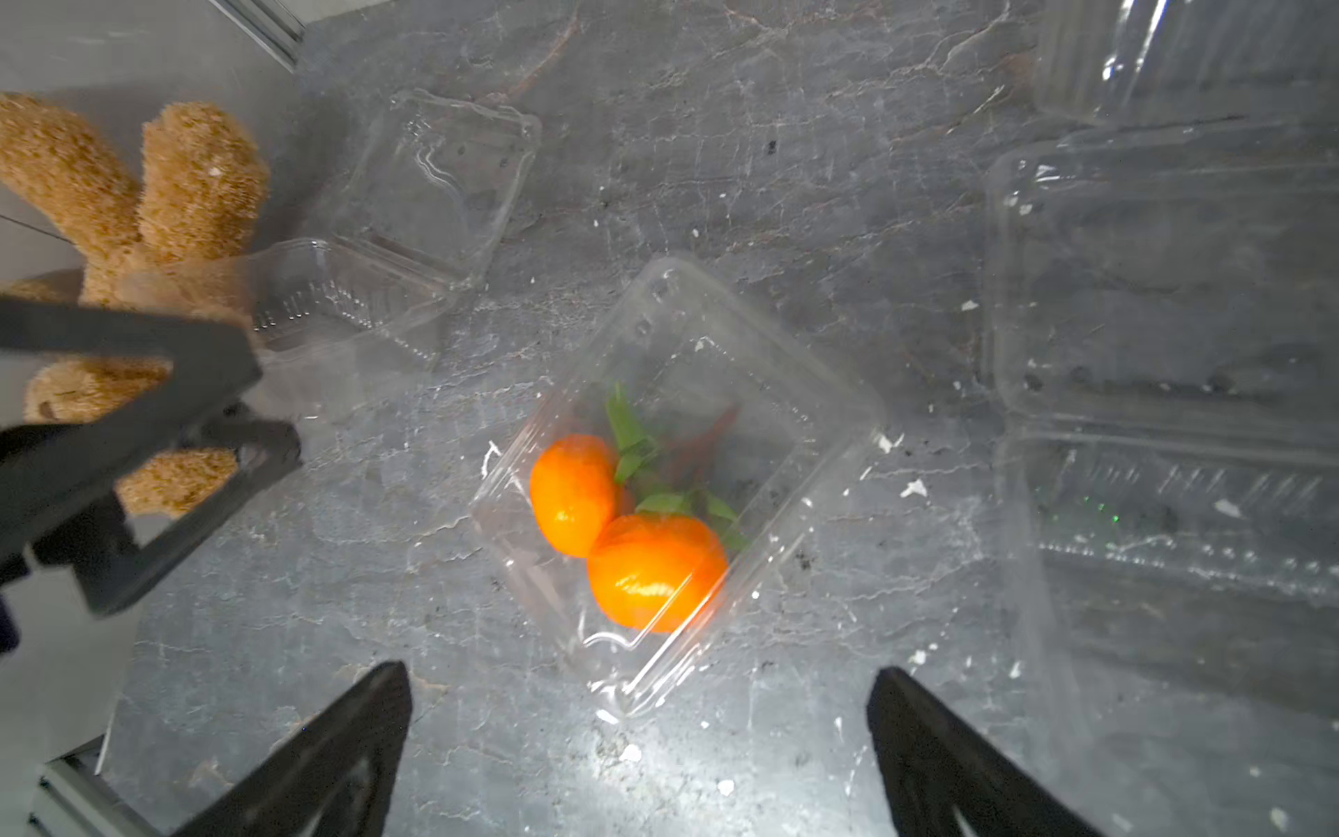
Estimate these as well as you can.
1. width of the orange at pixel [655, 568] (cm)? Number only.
5.2
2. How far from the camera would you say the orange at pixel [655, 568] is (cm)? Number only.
19.7
